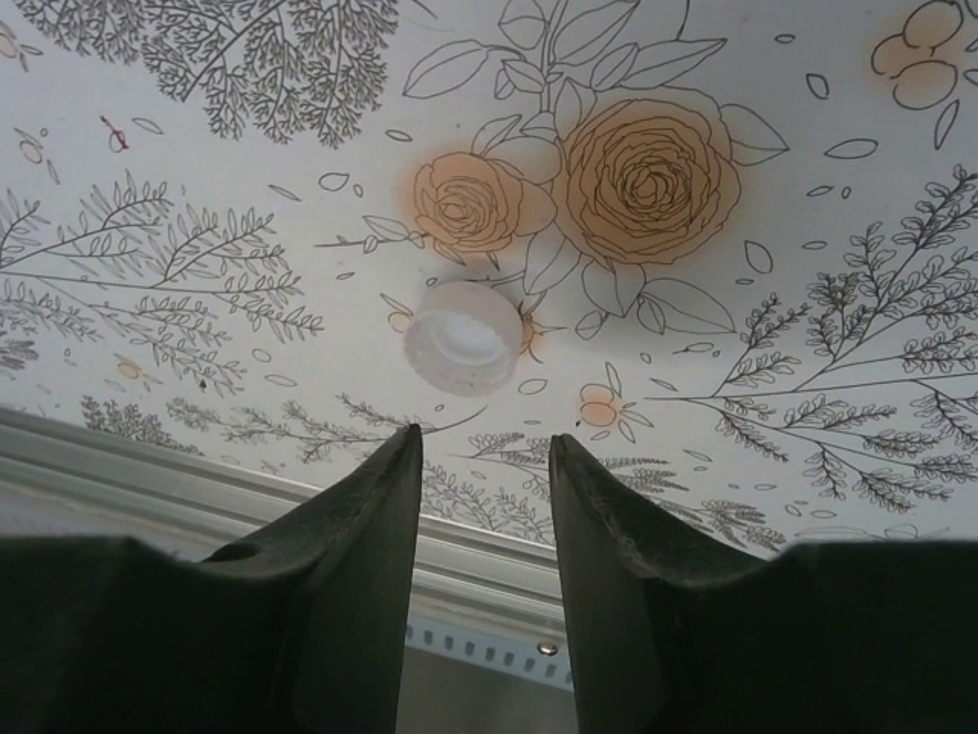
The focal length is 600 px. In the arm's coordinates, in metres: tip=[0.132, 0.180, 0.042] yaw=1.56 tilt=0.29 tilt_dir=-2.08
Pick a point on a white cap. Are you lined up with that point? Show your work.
White cap: at (465, 337)
Where the gripper would land: (513, 363)
Offset right in the picture ≈ -0.015 m
Offset up in the picture ≈ 0.007 m
Picture right, in the arm's axes = (cos(yaw), sin(yaw)) = (cos(1.56), sin(1.56)) = (0.011, 1.000)
Picture up, in the arm's axes = (-sin(yaw), cos(yaw)) = (-1.000, 0.011)
Move = offset right × picture right + offset up × picture up = -0.015 × (0.011, 1.000) + 0.007 × (-1.000, 0.011) = (-0.007, -0.015) m
Target = tip + move = (0.132, 0.180) + (-0.007, -0.015) = (0.125, 0.165) m
Length of the move = √((-0.007)² + (-0.015)²) = 0.017 m
Lined up (within 0.02 m)? 0.017 < 0.02, so yes
